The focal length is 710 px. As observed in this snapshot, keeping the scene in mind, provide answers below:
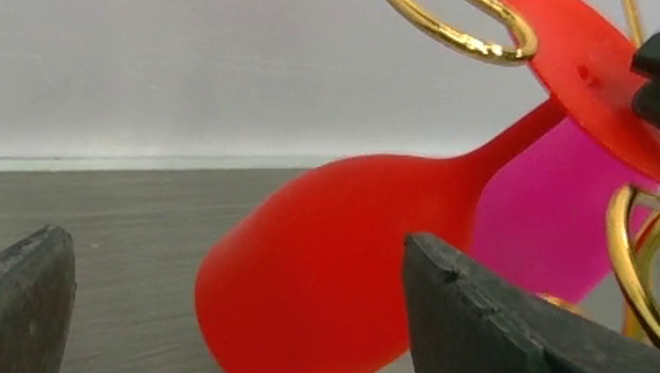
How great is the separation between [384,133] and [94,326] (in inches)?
14.88

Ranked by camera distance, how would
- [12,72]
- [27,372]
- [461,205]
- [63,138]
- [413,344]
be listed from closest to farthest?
[27,372]
[413,344]
[461,205]
[12,72]
[63,138]

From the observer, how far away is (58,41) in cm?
45.9

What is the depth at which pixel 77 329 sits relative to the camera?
433mm

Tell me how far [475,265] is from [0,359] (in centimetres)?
7.7

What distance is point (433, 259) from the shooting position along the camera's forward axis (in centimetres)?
12.7

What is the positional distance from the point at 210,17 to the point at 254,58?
0.063 m

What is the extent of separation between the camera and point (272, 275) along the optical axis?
0.251m

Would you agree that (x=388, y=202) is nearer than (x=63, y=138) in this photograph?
Yes

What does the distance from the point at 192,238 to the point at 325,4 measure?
0.684 ft

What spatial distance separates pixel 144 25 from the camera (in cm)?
48.3

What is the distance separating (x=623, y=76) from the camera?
0.207 metres

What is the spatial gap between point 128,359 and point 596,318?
1.532 feet

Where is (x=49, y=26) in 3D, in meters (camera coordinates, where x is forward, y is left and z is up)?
(0.447, 0.186, 0.106)

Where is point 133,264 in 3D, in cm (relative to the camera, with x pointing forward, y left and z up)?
(48.8, 13.9, -5.5)

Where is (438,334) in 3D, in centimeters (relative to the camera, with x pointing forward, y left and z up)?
(12.3, -1.8, -2.5)

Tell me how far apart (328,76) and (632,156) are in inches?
17.91

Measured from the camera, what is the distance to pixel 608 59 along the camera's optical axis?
207mm

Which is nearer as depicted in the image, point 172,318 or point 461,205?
point 461,205

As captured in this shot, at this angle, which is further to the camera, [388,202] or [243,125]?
[243,125]

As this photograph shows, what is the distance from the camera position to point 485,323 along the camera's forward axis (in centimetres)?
10.0

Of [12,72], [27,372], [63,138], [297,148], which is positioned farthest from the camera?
[297,148]

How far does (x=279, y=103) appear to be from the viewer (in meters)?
0.615
